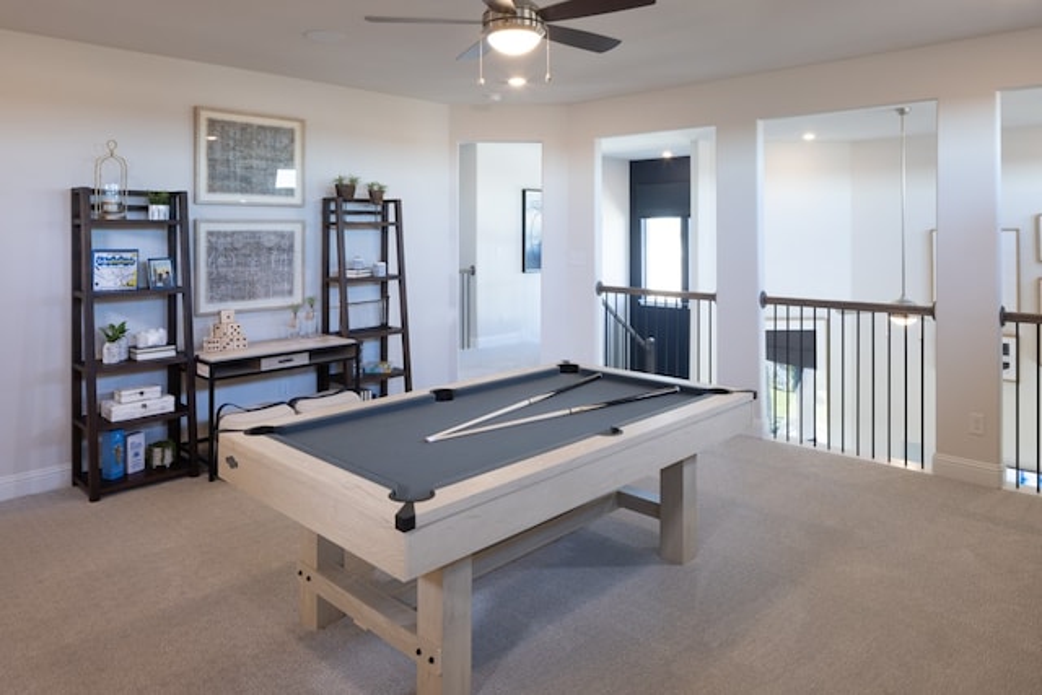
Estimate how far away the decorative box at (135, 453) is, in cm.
428.9
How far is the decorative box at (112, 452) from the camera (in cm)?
419.1
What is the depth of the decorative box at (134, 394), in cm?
419.1
